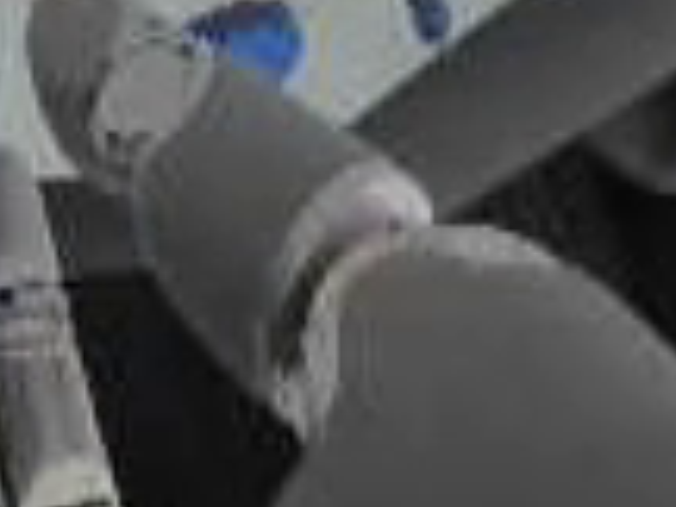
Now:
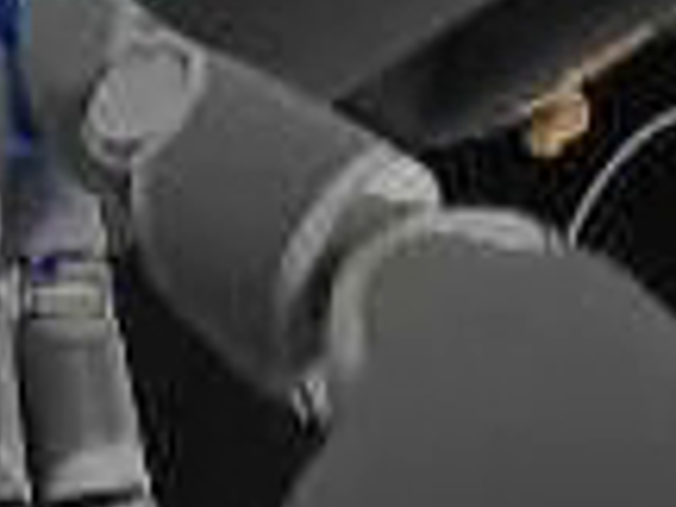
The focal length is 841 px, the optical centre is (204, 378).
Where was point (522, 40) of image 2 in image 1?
out of view
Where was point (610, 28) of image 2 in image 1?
out of view
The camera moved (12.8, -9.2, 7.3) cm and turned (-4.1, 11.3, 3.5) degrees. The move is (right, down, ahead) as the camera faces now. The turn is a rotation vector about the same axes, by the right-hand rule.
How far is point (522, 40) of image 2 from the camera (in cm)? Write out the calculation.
Match in image 1: out of view, so can't triangulate
Depth ≈ 126.0 cm
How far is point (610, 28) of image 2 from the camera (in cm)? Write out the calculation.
Match in image 1: out of view, so can't triangulate
Depth ≈ 121.9 cm
